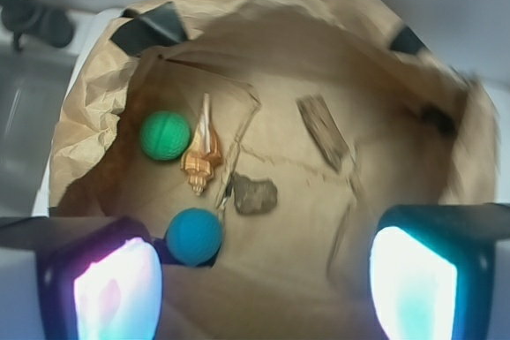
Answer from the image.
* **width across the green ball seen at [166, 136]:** 4.0 cm
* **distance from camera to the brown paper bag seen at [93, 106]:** 15.8 cm
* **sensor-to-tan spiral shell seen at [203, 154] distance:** 22.8 cm
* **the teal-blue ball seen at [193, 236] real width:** 4.2 cm
